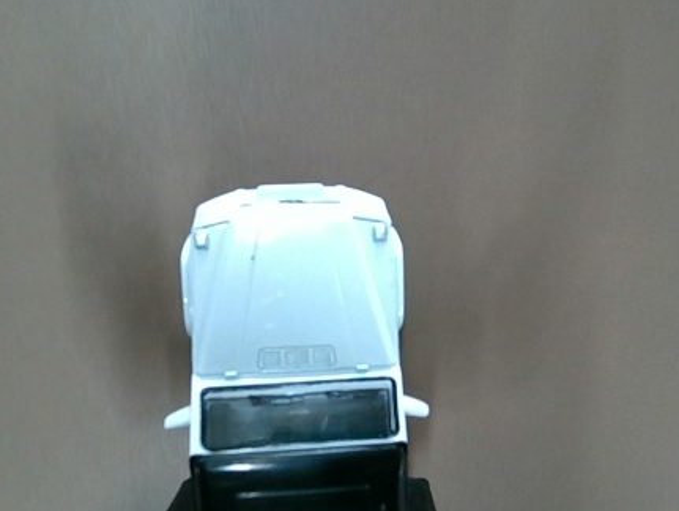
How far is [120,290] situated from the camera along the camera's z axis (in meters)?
0.159

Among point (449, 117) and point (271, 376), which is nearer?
point (271, 376)

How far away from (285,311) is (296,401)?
0.020 meters

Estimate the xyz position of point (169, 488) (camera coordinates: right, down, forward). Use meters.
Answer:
(-0.047, 0.064, 0.166)

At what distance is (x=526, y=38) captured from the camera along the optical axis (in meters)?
0.161

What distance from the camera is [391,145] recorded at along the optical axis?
0.161m

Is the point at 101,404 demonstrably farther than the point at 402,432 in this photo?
Yes

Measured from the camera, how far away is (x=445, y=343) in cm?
16.9

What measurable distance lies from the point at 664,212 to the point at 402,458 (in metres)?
0.104

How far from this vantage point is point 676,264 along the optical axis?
0.565 feet

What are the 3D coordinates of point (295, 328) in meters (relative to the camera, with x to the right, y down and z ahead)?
(-0.010, 0.016, 0.134)

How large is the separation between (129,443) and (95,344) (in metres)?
0.029

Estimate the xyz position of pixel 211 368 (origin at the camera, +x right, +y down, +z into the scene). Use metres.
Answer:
(-0.027, 0.024, 0.131)

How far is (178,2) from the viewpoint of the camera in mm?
152

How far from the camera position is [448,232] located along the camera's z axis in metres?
0.165

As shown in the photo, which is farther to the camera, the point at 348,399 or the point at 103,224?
the point at 103,224

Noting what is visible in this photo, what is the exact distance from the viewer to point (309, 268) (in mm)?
136

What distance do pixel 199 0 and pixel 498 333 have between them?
0.383 ft

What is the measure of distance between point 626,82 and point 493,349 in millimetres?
80

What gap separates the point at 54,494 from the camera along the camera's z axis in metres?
0.163

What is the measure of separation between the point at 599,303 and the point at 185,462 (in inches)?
4.89
